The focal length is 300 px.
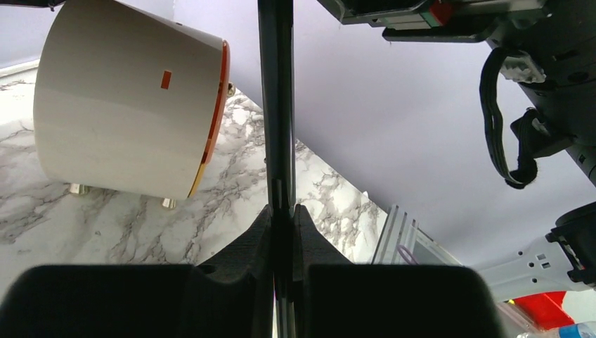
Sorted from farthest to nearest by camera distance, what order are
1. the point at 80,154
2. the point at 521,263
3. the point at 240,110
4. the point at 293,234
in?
the point at 240,110 → the point at 521,263 → the point at 80,154 → the point at 293,234

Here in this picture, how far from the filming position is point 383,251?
693 millimetres

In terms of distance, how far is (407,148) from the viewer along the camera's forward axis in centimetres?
69.6

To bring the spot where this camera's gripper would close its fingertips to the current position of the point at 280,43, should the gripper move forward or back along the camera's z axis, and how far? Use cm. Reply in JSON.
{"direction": "back", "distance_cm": 6.5}

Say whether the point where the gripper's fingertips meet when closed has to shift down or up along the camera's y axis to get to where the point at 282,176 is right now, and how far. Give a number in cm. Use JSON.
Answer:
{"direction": "up", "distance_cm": 1.8}

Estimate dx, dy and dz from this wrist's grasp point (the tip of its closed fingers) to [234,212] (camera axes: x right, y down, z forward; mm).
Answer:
(-115, 54, 412)

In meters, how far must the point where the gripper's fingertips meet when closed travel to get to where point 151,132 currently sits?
0.254

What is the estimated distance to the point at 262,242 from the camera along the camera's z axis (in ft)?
0.313

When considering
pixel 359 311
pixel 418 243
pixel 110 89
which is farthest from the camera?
pixel 418 243

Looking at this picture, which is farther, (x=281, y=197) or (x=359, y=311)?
(x=281, y=197)

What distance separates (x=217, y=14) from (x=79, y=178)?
1.690 feet

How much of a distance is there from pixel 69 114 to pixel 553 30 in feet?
1.242

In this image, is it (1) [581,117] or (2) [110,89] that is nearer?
(1) [581,117]

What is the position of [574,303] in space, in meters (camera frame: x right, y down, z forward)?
(0.740, 0.352, 0.816)

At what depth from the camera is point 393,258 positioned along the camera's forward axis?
0.699 metres

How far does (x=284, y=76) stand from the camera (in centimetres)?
8.7

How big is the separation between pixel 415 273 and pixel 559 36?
0.120 metres

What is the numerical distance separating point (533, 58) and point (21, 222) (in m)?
0.546

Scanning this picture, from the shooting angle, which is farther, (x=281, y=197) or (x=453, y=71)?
(x=453, y=71)

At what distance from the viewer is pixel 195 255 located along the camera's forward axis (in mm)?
482

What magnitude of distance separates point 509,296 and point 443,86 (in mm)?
390

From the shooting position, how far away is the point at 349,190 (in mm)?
756

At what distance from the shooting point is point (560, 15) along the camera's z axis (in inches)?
3.89

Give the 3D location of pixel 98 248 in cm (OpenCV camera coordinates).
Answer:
(-28.4, 10.6, 42.1)

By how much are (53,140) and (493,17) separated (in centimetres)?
39.1

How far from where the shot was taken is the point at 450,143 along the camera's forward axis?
65.0 cm

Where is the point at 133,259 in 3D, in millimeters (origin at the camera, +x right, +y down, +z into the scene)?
(-241, 125, 436)
